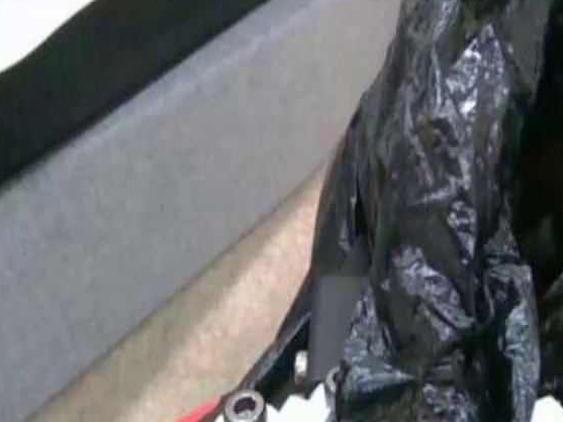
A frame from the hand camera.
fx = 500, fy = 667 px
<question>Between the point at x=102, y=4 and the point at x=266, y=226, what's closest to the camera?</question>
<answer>the point at x=102, y=4</answer>
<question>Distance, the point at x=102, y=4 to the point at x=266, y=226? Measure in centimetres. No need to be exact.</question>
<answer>29 centimeters</answer>
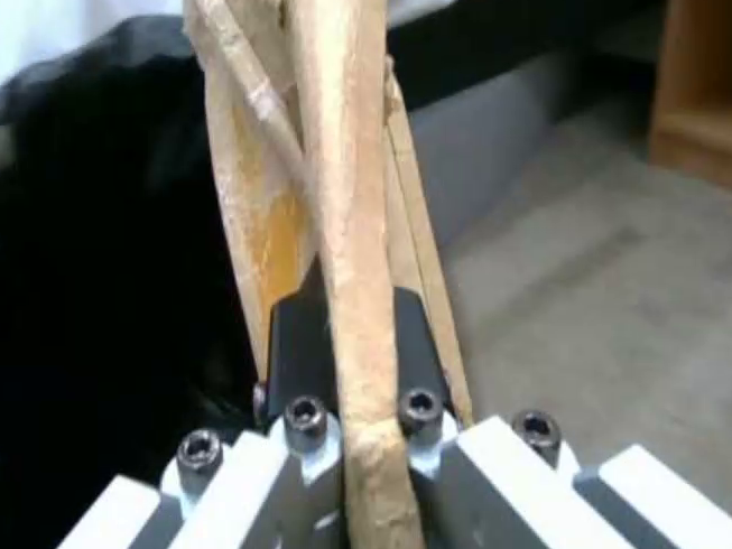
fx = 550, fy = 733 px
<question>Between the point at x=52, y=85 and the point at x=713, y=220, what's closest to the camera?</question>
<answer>the point at x=52, y=85</answer>
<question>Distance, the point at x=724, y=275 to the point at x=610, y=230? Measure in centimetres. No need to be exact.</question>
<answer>16 centimeters</answer>
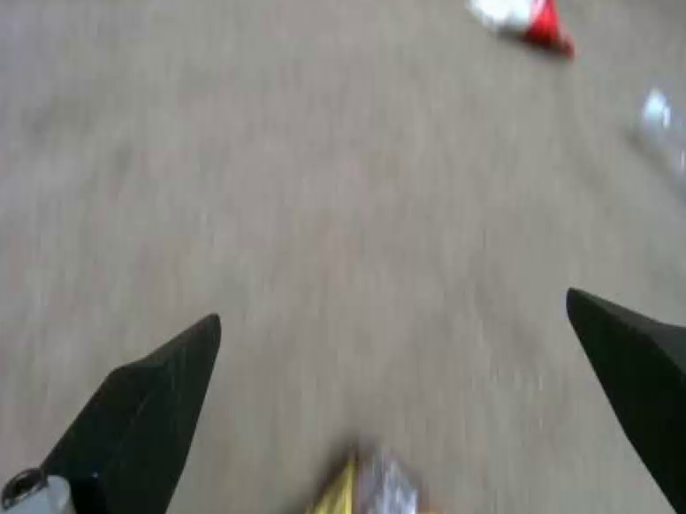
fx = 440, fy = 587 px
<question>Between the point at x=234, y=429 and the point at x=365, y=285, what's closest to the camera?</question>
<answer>the point at x=234, y=429</answer>
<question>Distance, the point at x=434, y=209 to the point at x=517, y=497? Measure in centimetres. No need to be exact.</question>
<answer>15 centimeters</answer>
